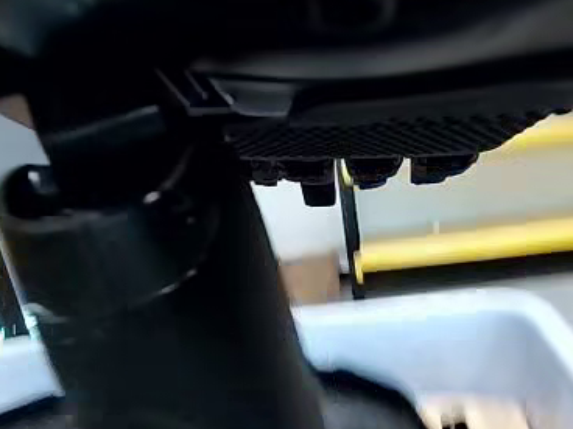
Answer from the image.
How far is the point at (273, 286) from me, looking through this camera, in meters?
Close to 0.068 m.
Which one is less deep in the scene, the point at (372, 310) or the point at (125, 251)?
That's the point at (125, 251).
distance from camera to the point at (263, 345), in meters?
Around 0.065 m.
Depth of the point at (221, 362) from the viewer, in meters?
It's roughly 0.061 m from the lens.
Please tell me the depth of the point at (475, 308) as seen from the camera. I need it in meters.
Depth: 0.309 m.
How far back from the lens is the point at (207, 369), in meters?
0.061 m, roughly.
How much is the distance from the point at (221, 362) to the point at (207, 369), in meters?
~0.002 m
